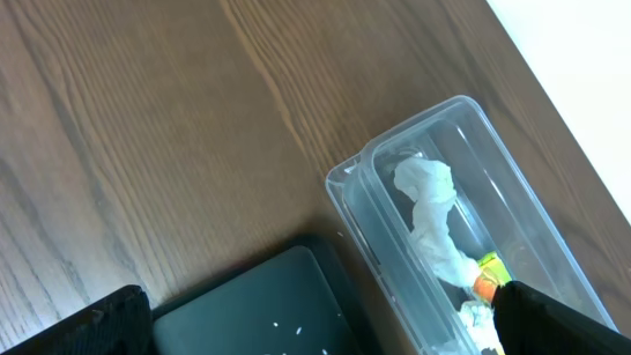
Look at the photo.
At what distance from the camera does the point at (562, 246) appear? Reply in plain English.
The point at (562, 246) sits about 42.5 cm away.
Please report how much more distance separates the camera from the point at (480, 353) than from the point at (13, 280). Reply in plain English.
Close to 5.5 cm.
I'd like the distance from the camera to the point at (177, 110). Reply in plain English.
Estimated at 37.8 cm.
